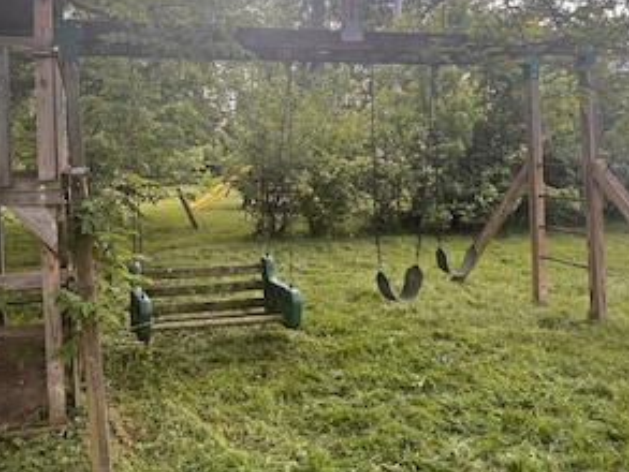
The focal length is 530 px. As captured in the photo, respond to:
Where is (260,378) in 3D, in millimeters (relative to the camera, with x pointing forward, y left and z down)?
(4339, 483, 1082)

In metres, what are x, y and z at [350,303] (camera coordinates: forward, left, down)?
(6.31, -0.30, 0.70)

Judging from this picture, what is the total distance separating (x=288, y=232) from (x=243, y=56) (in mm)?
6405

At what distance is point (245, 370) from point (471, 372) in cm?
170

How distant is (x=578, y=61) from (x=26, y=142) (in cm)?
649

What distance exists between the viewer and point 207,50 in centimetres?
356

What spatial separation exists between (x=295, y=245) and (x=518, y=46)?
5656 mm

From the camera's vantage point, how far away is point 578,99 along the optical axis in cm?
534

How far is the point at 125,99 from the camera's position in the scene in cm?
558

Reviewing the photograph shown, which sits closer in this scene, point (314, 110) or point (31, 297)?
point (31, 297)

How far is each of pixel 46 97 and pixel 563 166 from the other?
1062cm

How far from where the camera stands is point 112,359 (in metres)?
4.50

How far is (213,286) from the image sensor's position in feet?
16.8

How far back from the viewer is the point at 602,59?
17.4ft

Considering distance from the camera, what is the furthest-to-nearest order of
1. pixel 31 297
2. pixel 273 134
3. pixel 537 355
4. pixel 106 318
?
1. pixel 273 134
2. pixel 537 355
3. pixel 31 297
4. pixel 106 318

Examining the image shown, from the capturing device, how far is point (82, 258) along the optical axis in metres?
2.77

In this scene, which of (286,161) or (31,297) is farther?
(286,161)

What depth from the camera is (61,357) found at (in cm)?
264

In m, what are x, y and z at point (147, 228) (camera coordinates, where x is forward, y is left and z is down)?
(11.63, 3.87, -0.18)

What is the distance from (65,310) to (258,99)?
23.8 feet

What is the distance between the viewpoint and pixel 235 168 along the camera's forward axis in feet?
31.4

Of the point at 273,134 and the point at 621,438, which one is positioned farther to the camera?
the point at 273,134

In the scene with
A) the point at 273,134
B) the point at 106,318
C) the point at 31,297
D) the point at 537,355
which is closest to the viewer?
the point at 106,318
